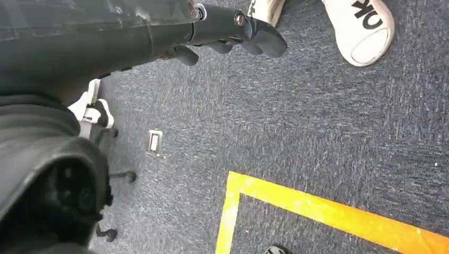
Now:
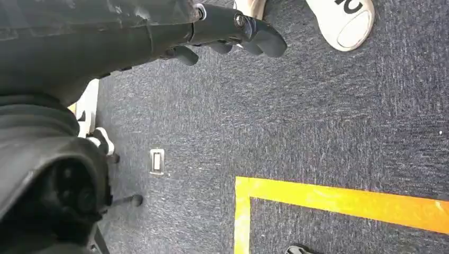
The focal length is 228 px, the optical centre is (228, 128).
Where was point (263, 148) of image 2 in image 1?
[260, 148]
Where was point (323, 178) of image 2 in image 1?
[314, 187]
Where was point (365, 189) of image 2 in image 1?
[352, 205]
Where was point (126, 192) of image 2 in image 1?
[120, 167]
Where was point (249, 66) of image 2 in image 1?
[259, 64]
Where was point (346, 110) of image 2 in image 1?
[347, 126]
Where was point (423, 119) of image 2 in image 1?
[421, 148]
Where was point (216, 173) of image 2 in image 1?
[210, 164]
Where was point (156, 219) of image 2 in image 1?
[147, 198]
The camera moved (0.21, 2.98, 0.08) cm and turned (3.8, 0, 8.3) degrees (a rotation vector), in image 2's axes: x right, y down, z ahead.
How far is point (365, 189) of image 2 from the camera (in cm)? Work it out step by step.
Same point in image 1: (352, 205)
Lens distortion: small
Without the rotation = (352, 205) rotated by (-3.8, 0, -8.3) degrees = (366, 203)
Disparity in y = 203 - 189 = 14 px
Pixels from centre = 203 - 128 = 75 px
Depth = (focal length * move down - pixels from centre * move ahead) / disparity = (228 * 2.98 - 75 * 0.08) / 14 = (679.44 - 6) / 14 = 673.44 / 14 = 48.1 cm
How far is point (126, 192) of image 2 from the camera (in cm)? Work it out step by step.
Same point in image 1: (120, 167)
Lens distortion: small
Without the rotation = (120, 167) rotated by (-3.8, 0, -8.3) degrees = (126, 198)
Disparity in y = 198 - 192 = 6 px, too small to triangulate
Estimated depth ≈ 117.4 cm
